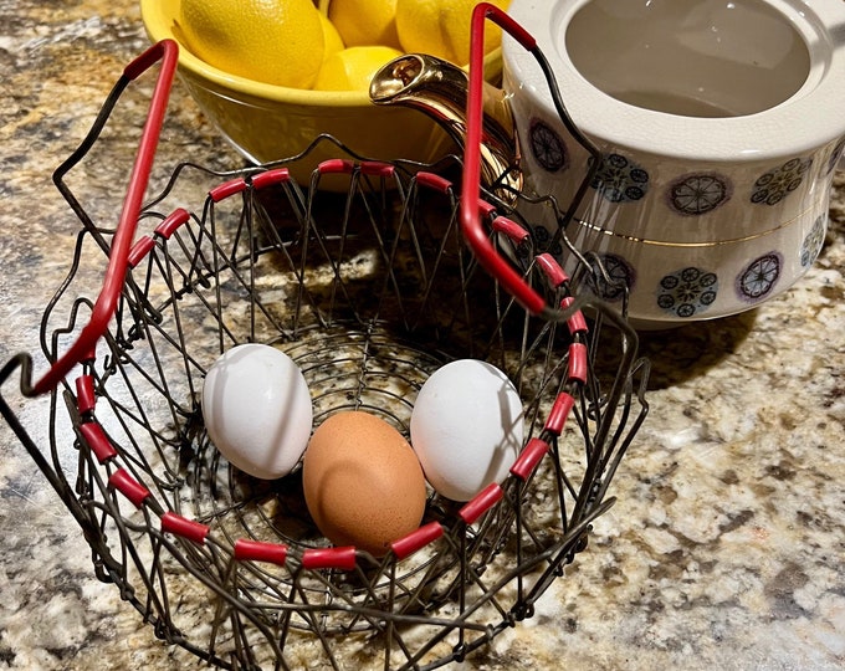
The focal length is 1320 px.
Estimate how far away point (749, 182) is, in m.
0.490
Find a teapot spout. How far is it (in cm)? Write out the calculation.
Position in the image: (450, 113)
Endpoints: (393, 60), (522, 174)
Span in the image = sqrt((522 - 393)^2 + (174 - 60)^2) = 172 px
Real span ≈ 7.0 cm
Distance = focal length * real span / span in the image = 1320 * 7.0 / 172 = 53.7 cm
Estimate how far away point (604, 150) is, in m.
0.492
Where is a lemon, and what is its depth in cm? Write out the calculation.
Position in the image: (353, 67)
Endpoints: (315, 85), (398, 50)
Span in the image = sqrt((398 - 315)^2 + (85 - 50)^2) = 90 px
Real span ≈ 4.1 cm
Distance = focal length * real span / span in the image = 1320 * 4.1 / 90 = 60.1 cm
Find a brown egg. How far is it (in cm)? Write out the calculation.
Position in the image: (363, 482)
Endpoints: (336, 414), (389, 548)
Span in the image = sqrt((389 - 336)^2 + (548 - 414)^2) = 144 px
Real span ≈ 5.3 cm
Distance = focal length * real span / span in the image = 1320 * 5.3 / 144 = 48.6 cm
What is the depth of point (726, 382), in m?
0.575
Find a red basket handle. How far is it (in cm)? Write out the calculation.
Position in the image: (127, 211)
Endpoints: (52, 388), (172, 40)
Span in the image = sqrt((172 - 52)^2 + (388 - 40)^2) = 368 px
Real span ≈ 11.6 cm
Distance = focal length * real span / span in the image = 1320 * 11.6 / 368 = 41.6 cm
